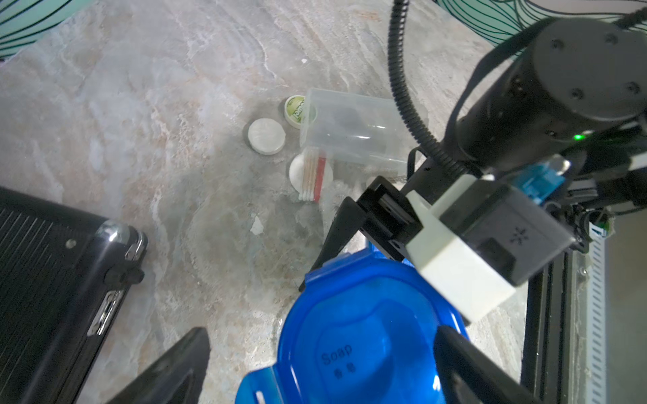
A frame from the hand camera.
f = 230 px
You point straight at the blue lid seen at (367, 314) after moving 21 millimetres to the right and 3 millimetres up.
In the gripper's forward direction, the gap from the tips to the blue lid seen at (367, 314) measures 6 millimetres.
